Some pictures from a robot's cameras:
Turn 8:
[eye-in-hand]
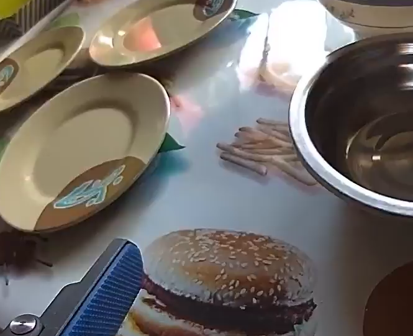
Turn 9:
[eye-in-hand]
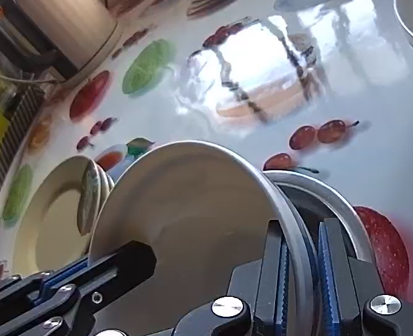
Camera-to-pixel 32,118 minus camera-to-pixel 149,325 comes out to 49 cm.
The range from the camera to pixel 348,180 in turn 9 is 21 cm.
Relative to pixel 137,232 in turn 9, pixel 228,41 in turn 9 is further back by 20 cm.
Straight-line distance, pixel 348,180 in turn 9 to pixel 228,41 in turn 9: 22 cm.
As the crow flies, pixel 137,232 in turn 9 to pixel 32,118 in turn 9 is 58 cm.
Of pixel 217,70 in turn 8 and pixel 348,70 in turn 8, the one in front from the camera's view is pixel 348,70 in turn 8.
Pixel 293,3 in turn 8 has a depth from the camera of 33 cm.
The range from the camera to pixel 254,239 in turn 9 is 15 cm.
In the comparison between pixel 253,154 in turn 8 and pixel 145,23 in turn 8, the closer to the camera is pixel 253,154 in turn 8.
